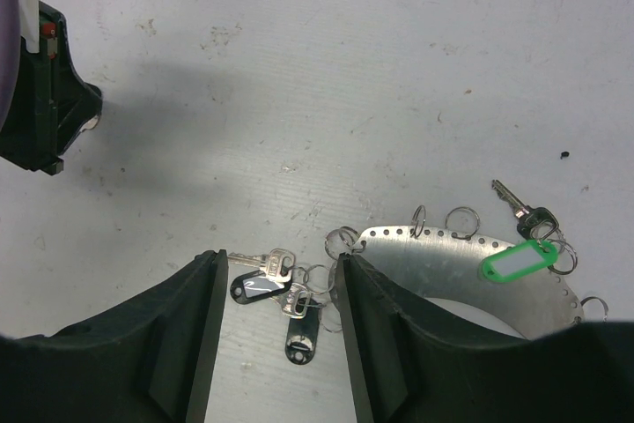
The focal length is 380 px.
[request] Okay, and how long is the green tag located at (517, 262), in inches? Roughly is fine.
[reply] 2 inches
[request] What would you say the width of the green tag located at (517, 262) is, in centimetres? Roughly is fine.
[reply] 2 centimetres
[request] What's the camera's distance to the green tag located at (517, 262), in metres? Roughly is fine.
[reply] 0.26 metres
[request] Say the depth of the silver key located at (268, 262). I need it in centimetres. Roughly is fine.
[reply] 29 centimetres
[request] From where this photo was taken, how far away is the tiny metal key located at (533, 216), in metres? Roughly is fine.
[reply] 0.27 metres
